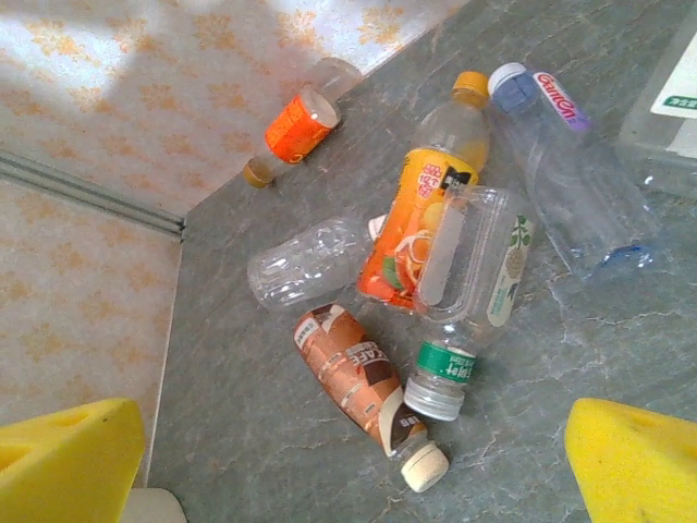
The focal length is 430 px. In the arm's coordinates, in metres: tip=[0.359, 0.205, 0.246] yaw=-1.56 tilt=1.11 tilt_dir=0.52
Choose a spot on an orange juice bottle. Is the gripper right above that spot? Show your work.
Orange juice bottle: at (449, 153)
Going straight down, the gripper lands at: (633, 442)
Gap right in the image ≈ -0.062 m
Gap up in the image ≈ 0.206 m
Image right, in the arm's axes = (cos(yaw), sin(yaw)) = (cos(-1.56), sin(-1.56)) = (0.011, -1.000)
Image up, in the arm's axes = (-sin(yaw), cos(yaw)) = (1.000, 0.011)
Move = gap right * image right + gap up * image up = -0.062 * (0.011, -1.000) + 0.206 * (1.000, 0.011) = (0.205, 0.064) m
New position = tip + move = (0.359, 0.205) + (0.205, 0.064) = (0.564, 0.269) m
Distance to move = sqrt(0.205^2 + 0.064^2) = 0.215 m
Lined up (within 0.02 m)? 0.215 >= 0.02, so no
